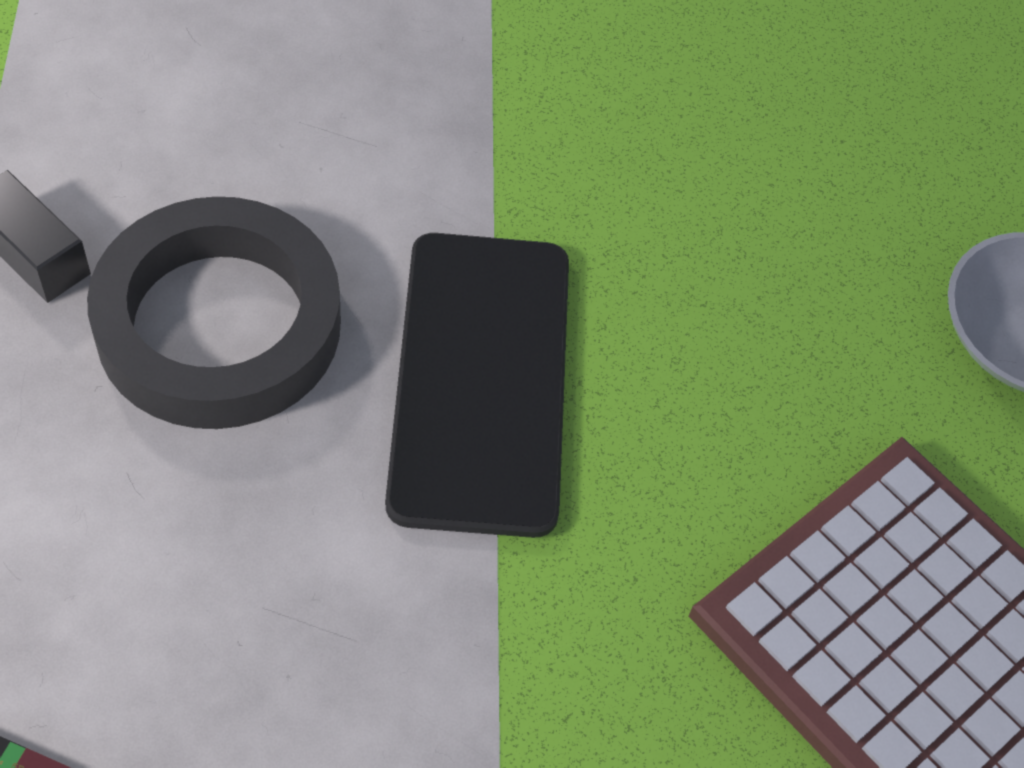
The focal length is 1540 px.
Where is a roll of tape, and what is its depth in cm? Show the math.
Location: (197, 240)
Endpoints: (91, 326), (339, 299)
Size in pixels = √((339 − 91)² + (326 − 299)²) = 249 px
True size ≈ 10.8 cm
Distance from the camera = focal length × true size ÷ size in pixels = 1540 × 10.8 ÷ 249 = 66.8 cm
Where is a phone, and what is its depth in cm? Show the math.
Location: (480, 387)
Endpoints: (398, 378), (563, 391)
Size in pixels = √((563 − 398)² + (391 − 378)²) = 166 px
True size ≈ 7.3 cm
Distance from the camera = focal length × true size ÷ size in pixels = 1540 × 7.3 ÷ 166 = 67.7 cm
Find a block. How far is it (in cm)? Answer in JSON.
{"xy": [38, 242], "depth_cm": 68.3}
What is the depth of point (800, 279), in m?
0.738
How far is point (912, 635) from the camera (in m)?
0.625
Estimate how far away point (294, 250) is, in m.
0.695
